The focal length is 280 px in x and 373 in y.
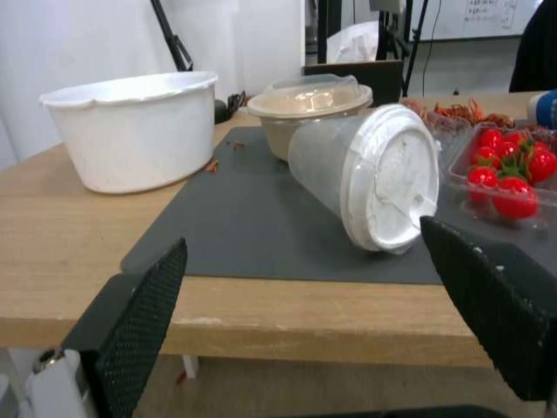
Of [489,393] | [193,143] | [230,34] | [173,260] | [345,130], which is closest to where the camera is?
[173,260]

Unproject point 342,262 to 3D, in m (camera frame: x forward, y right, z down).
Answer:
(0.237, 0.054, 0.031)

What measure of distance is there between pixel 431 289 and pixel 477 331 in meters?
0.132

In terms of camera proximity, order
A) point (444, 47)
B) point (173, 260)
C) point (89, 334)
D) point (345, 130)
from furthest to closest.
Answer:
point (444, 47)
point (345, 130)
point (173, 260)
point (89, 334)

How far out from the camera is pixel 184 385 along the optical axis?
1.041 m

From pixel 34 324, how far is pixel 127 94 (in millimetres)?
344

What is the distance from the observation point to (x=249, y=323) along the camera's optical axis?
0.649ft

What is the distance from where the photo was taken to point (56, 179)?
0.430 m

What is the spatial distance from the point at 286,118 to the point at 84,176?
27.7 cm

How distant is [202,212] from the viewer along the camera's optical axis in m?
0.321

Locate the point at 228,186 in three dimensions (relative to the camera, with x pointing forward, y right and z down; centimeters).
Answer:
(36.8, -6.5, -2.5)

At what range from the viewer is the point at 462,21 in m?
2.289

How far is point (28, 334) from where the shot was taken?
0.227 m

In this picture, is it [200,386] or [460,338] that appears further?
[200,386]

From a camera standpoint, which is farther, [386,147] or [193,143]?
[193,143]

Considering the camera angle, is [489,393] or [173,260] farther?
[489,393]

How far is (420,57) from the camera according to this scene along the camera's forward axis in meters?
2.545

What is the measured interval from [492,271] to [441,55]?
119.88 inches

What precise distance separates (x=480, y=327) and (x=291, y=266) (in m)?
0.162

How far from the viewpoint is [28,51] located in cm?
78.4

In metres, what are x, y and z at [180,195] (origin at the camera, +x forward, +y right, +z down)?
(0.360, -0.124, -0.016)

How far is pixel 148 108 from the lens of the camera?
1.062 feet

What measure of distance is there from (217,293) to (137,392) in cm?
14.2
